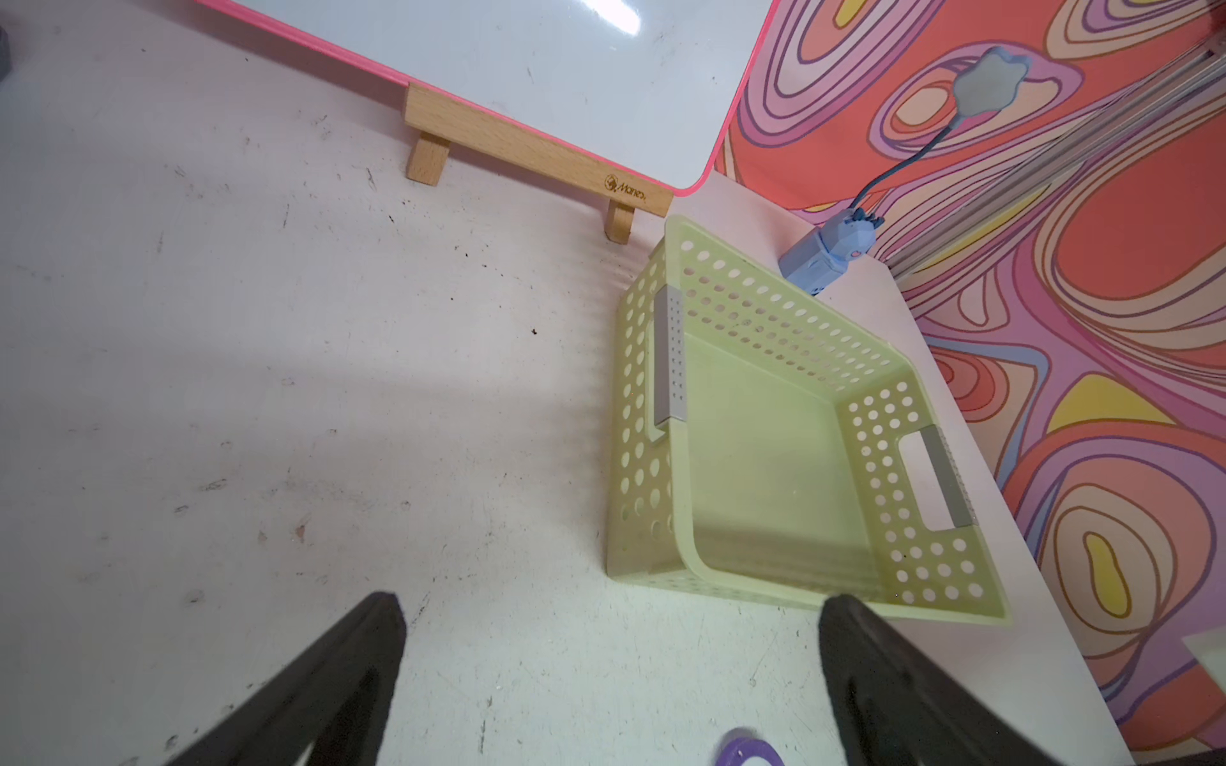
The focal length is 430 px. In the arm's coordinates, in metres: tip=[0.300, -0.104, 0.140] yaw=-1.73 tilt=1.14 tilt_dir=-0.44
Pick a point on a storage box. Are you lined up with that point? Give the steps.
Storage box: pixel (762, 451)
Spot straight below the gripper: (460, 651)
Offset right in the picture ≈ 0.218 m
Offset up in the picture ≈ 0.139 m
Picture right, in the arm's axes = (cos(yaw), sin(yaw)) = (cos(-1.73), sin(-1.73)) = (-0.159, -0.987)
Picture up, in the arm's axes = (-sin(yaw), cos(yaw)) = (0.987, -0.159)
Move = offset right × picture right + offset up × picture up = 0.218 × (-0.159, -0.987) + 0.139 × (0.987, -0.159) = (0.103, -0.237) m
Target = tip + move = (0.300, -0.104) + (0.103, -0.237) = (0.403, -0.341) m
Distance to move = √(0.103² + (-0.237)²) = 0.258 m
Lined up (within 0.02 m)? 0.258 ≥ 0.02, so no
